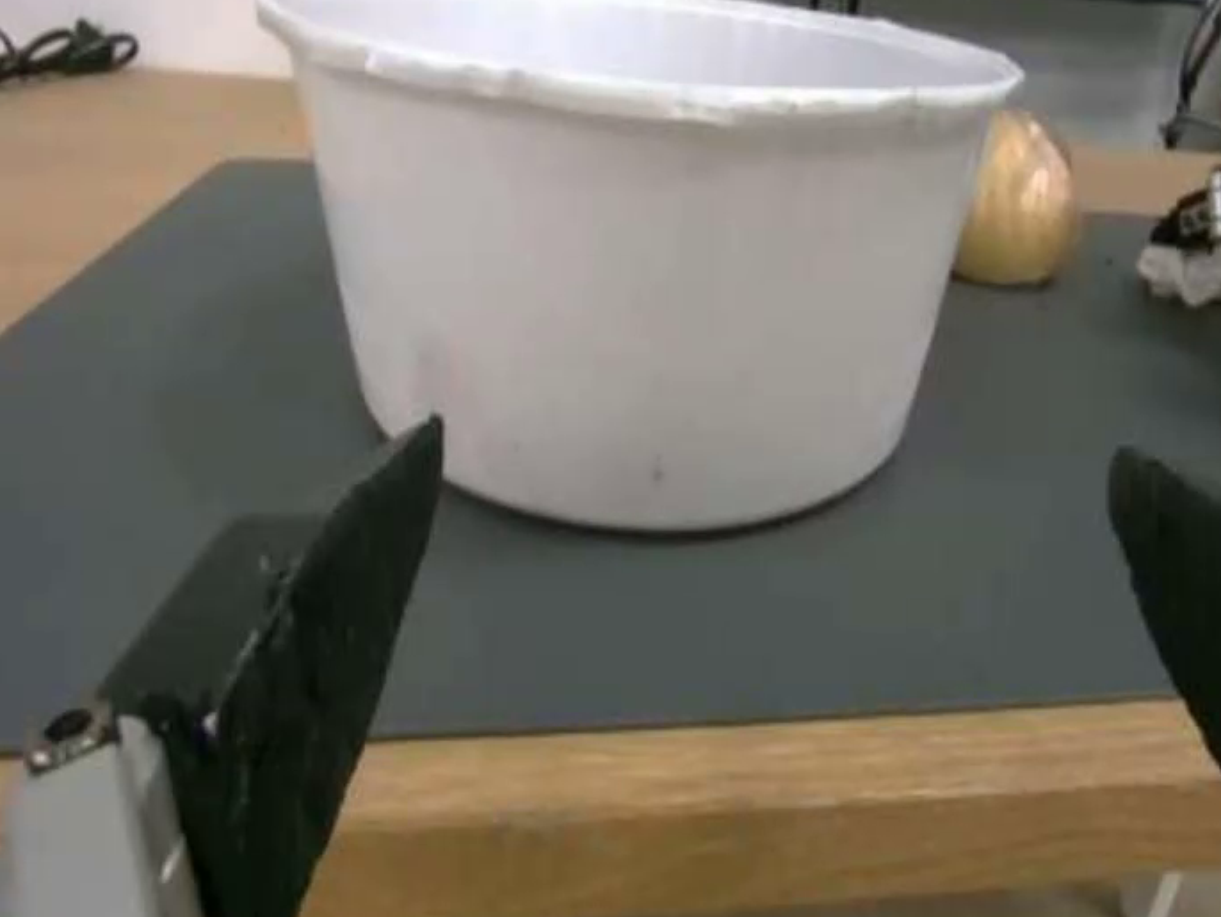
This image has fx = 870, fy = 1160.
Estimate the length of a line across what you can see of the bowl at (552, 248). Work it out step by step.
True span ~ 17.7 cm
Edges: (325, 218), (940, 300)
Span in the image = sqrt((940 - 325)**2 + (300 - 218)**2) = 620 px
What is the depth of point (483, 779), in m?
0.181
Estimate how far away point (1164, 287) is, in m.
0.447
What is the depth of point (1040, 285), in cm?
45.8
